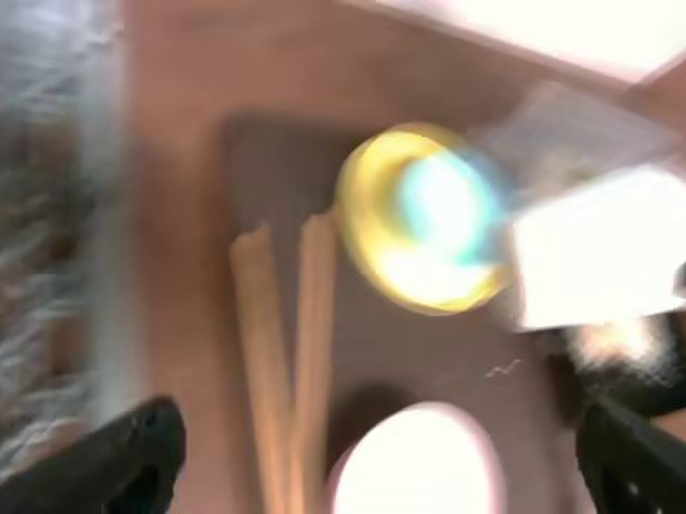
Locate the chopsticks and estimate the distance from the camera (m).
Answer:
(266, 346), 0.344 m

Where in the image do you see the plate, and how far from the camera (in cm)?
(419, 213), 41.4 cm

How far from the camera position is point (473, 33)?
0.66m

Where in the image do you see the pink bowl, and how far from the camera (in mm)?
[410, 464], 343 mm

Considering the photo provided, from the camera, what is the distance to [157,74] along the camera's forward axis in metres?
0.39

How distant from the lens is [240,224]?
1.220ft

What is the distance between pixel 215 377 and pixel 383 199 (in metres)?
0.21

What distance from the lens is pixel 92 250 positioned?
311 mm

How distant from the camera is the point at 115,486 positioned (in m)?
0.07

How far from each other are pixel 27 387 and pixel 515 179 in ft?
1.66

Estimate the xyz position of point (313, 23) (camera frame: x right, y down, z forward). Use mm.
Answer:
(-31, -252, 503)

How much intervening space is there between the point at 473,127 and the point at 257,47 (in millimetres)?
275

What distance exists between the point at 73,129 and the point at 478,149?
16.30 inches

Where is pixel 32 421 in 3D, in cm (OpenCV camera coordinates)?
(-16.8, 9.0, 26.3)

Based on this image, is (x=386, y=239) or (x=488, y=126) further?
(x=488, y=126)

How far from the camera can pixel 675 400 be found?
0.56 m

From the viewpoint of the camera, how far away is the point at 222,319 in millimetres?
338

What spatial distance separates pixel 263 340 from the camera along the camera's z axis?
0.34 m

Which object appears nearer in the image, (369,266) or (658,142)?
(369,266)
